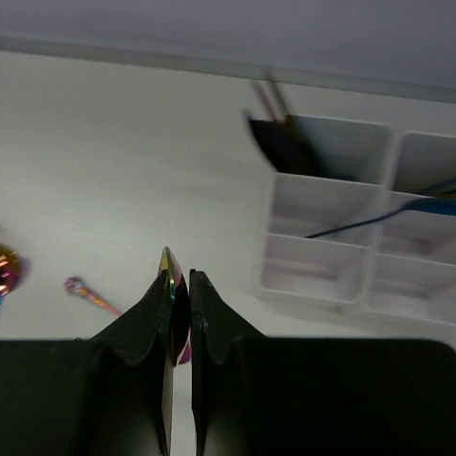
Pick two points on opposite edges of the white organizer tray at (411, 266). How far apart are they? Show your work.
True size ≈ 16.7 cm
Opposite edges: (363, 313), (393, 128)
Apparent size = √((393 − 363)² + (313 − 128)²) = 187 px
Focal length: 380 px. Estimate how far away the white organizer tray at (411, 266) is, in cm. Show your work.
Depth = focal length × true size ÷ apparent size = 380 × 16.7 ÷ 187 = 33.9 cm
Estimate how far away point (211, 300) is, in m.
0.11
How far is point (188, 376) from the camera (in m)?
0.39
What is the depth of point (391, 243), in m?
0.41
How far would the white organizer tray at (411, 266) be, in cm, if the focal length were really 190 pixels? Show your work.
Depth = focal length × true size ÷ apparent size = 190 × 16.7 ÷ 187 = 17.0 cm
